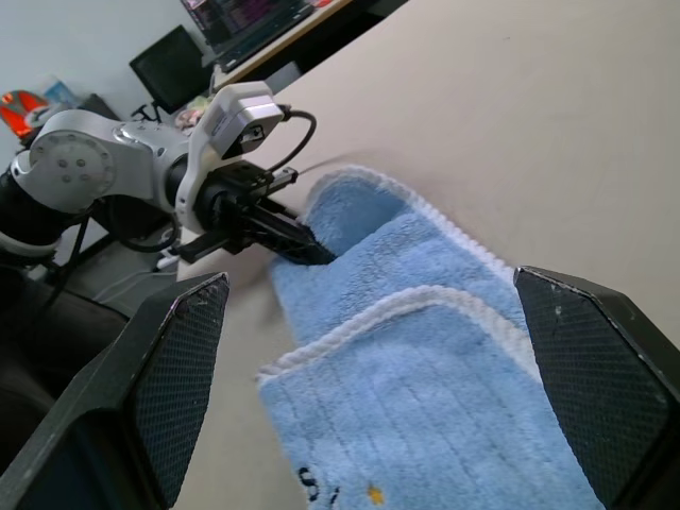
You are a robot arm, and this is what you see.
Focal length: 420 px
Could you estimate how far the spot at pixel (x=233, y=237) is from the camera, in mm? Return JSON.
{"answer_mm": 300}
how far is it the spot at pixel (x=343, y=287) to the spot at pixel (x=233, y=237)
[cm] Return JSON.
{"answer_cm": 9.9}
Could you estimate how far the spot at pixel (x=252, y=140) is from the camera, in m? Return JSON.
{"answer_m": 0.291}
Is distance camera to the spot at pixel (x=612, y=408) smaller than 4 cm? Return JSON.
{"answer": false}
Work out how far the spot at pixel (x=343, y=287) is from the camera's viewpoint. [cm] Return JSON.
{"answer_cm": 24.6}
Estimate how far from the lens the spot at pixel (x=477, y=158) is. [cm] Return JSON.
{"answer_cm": 28.0}
